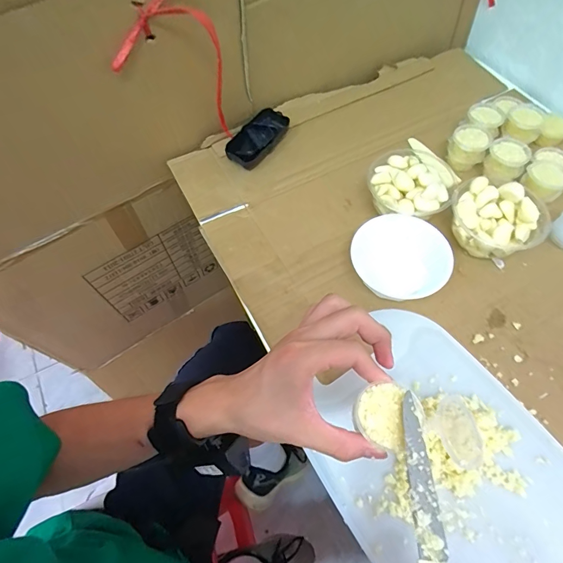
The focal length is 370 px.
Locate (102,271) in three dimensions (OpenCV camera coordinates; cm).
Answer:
(-31.6, -1.8, 65.9)

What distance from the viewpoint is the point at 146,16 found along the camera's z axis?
1.315 ft

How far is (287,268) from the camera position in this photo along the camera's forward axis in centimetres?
47.5

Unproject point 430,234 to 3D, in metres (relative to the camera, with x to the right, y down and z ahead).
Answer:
(0.174, -0.055, 0.436)

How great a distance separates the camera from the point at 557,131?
0.544 meters

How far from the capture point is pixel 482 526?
1.096 feet

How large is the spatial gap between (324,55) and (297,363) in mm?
522

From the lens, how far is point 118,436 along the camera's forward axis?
0.307 metres

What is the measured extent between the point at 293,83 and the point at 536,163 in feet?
1.202

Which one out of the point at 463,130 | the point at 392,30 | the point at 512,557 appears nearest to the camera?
the point at 512,557

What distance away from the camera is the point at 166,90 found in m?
0.489

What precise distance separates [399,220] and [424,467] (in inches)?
11.23

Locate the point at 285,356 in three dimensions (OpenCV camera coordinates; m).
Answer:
(0.003, 0.053, 0.263)

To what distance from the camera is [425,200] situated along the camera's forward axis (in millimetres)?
450

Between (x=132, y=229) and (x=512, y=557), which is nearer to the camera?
(x=512, y=557)

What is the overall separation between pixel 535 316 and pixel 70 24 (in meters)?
0.584

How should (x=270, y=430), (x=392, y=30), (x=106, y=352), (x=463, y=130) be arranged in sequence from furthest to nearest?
(x=106, y=352) > (x=392, y=30) > (x=463, y=130) > (x=270, y=430)

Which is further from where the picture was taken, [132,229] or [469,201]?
[132,229]

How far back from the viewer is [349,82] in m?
0.635

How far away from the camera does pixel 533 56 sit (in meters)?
0.594

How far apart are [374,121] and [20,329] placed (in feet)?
2.252

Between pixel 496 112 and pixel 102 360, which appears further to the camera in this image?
pixel 102 360

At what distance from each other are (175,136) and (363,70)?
340 mm
